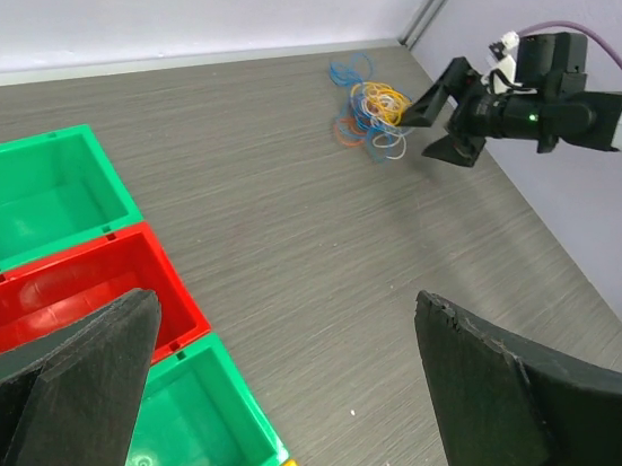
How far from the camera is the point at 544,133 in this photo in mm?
512

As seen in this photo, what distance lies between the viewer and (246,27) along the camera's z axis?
27.00 inches

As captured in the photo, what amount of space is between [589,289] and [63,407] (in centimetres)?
82.8

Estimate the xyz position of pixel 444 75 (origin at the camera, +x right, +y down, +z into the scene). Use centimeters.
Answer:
(18.1, -21.5, 61.4)

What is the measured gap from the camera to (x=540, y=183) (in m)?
0.813

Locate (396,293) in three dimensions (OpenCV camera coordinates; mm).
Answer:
(110, 79, 573)

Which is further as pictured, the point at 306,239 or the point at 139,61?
the point at 139,61

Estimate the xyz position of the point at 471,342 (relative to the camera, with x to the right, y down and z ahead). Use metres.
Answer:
(0.037, 0.026, 0.104)

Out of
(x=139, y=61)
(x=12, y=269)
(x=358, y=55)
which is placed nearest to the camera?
(x=12, y=269)

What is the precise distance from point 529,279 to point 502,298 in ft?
0.259

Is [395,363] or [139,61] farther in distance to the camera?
[139,61]

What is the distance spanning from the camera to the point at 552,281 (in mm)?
708

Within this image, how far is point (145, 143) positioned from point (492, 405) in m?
0.527

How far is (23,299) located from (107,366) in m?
0.321

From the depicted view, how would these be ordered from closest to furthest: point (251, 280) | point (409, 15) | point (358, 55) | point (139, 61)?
point (251, 280) < point (139, 61) < point (358, 55) < point (409, 15)

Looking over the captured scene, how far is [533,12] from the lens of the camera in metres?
0.749

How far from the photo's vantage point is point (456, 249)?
0.659 meters

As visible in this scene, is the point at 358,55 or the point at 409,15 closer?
the point at 358,55

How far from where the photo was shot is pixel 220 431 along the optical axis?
40.4 cm

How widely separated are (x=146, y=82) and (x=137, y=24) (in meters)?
0.075

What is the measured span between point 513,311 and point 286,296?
347 millimetres

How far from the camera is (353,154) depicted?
2.219 ft

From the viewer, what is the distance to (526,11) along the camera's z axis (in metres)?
0.756
